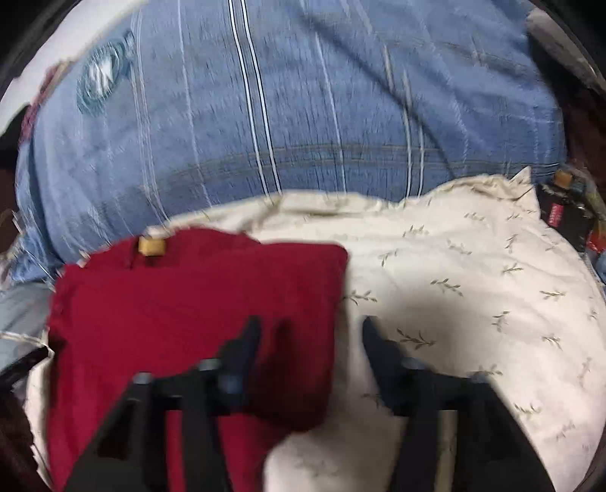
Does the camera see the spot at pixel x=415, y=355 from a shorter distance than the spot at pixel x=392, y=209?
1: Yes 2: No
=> 1
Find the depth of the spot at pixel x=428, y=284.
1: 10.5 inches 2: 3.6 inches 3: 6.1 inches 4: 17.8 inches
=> 3
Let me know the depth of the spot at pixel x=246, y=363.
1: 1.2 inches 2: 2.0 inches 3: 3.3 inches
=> 3
